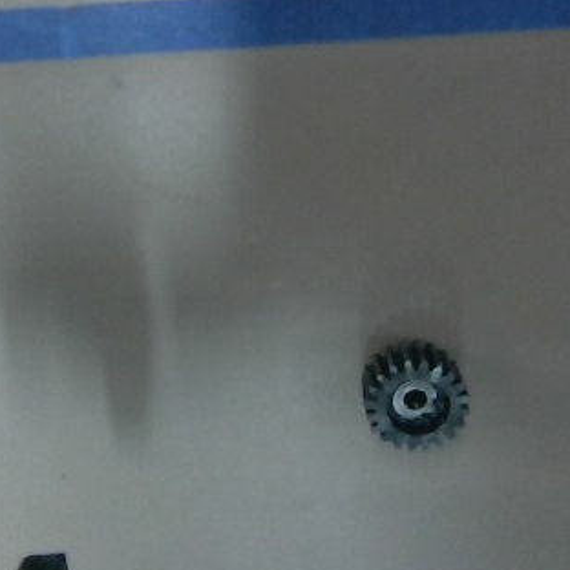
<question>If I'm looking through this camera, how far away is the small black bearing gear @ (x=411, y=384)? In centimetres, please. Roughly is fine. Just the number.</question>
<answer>18</answer>
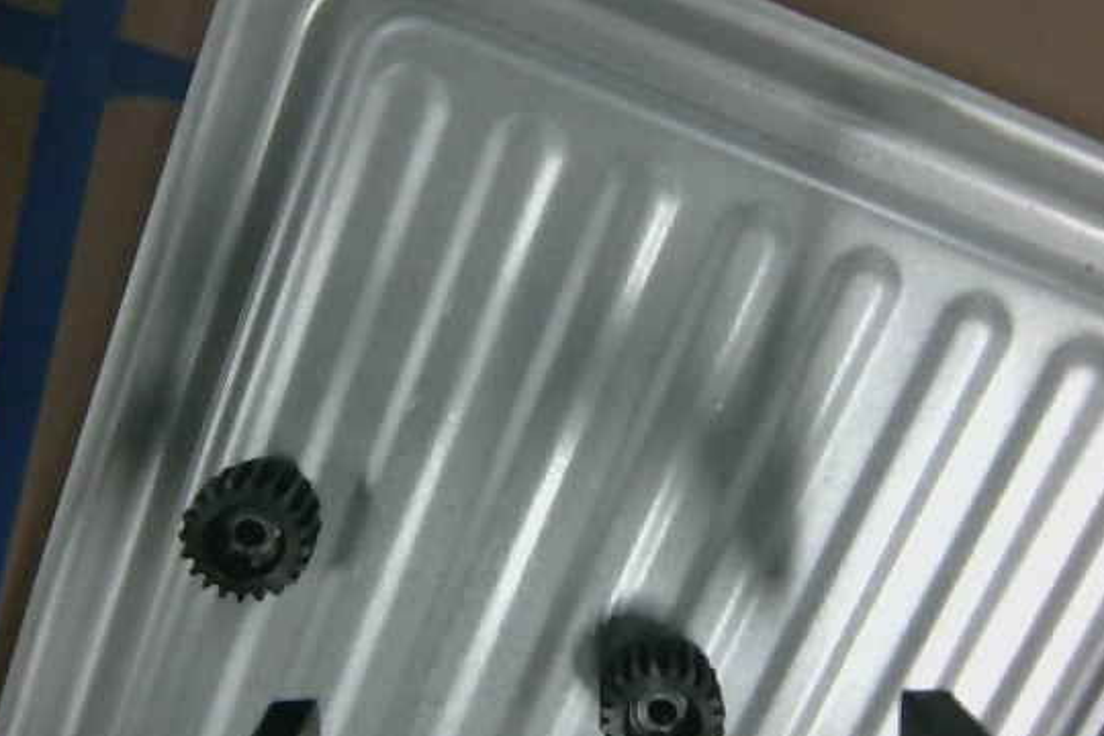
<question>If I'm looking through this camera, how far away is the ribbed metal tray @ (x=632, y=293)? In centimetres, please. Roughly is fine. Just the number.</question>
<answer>16</answer>
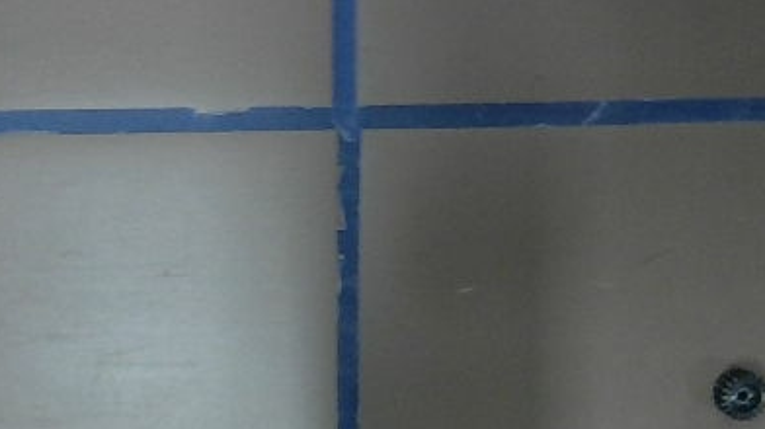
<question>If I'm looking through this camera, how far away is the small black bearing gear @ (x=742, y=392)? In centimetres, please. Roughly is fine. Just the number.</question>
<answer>39</answer>
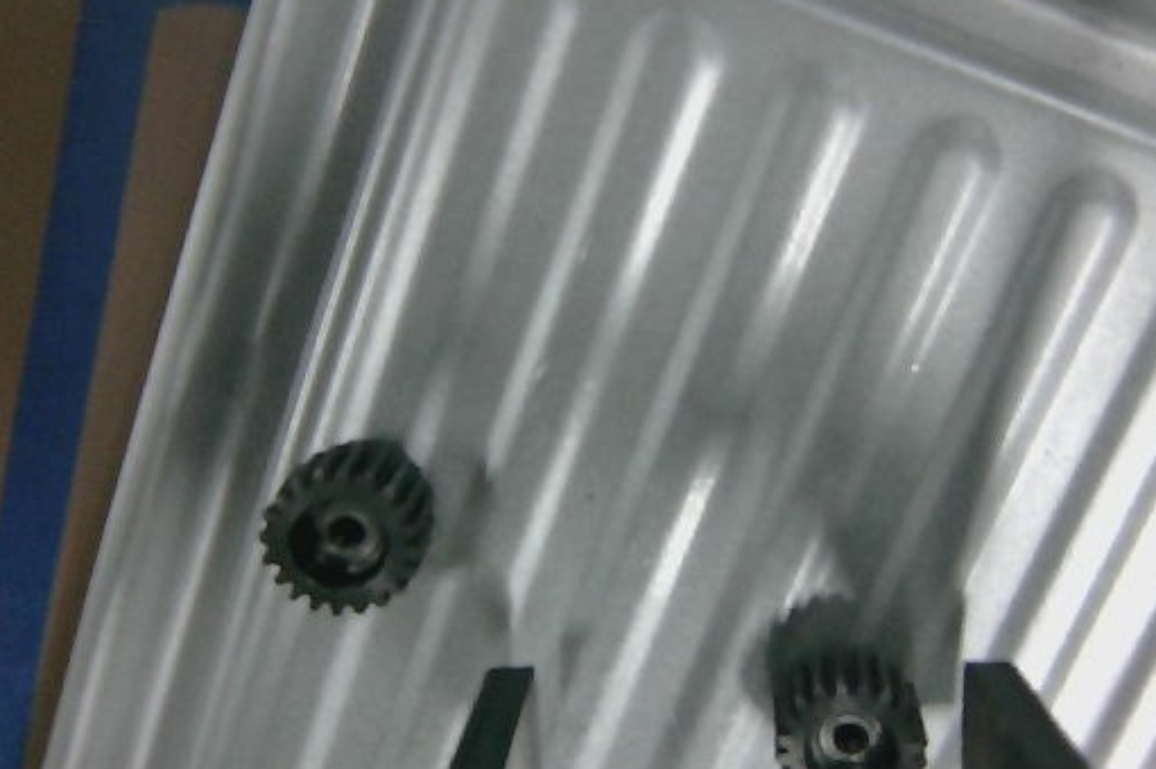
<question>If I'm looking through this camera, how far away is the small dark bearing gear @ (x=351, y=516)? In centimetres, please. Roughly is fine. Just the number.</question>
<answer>14</answer>
